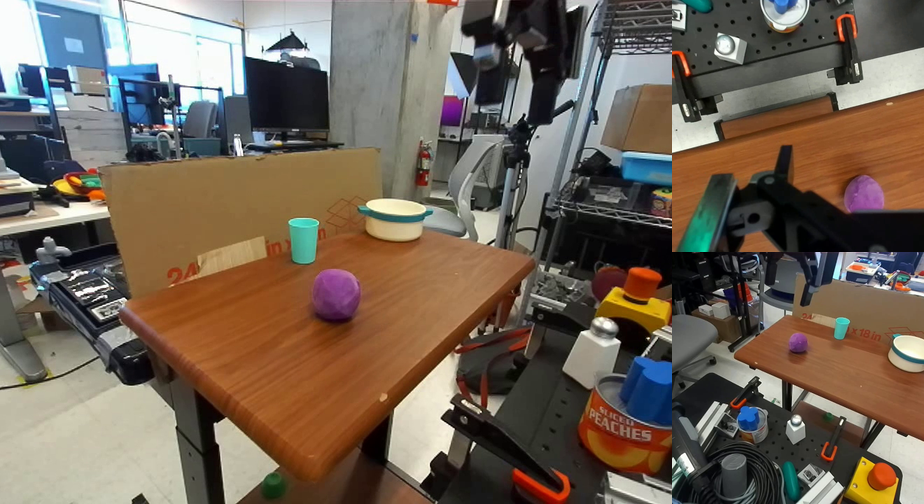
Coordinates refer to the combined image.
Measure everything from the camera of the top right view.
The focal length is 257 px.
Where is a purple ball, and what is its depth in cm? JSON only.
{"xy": [863, 193], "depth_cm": 41.1}
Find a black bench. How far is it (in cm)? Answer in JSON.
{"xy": [898, 28], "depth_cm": 42.8}
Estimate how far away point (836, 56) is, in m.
0.427
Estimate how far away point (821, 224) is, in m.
0.081
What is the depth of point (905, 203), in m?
0.471
